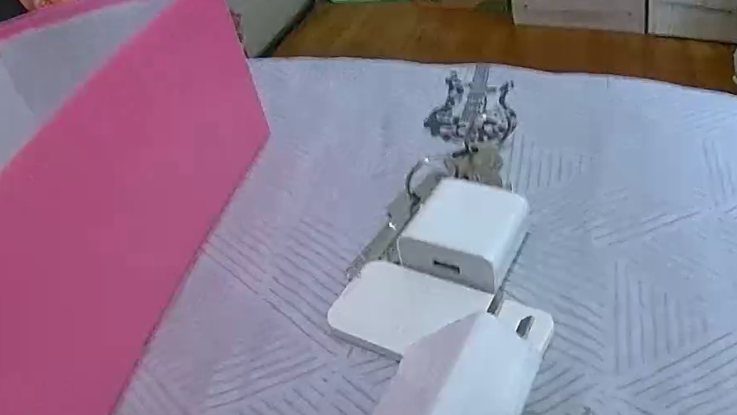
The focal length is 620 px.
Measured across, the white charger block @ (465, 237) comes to 4.3 cm.
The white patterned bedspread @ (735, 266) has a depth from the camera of 23.8 cm.
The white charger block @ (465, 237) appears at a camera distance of 23.7 cm.
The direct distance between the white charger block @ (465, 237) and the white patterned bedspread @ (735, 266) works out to 11.8 cm.
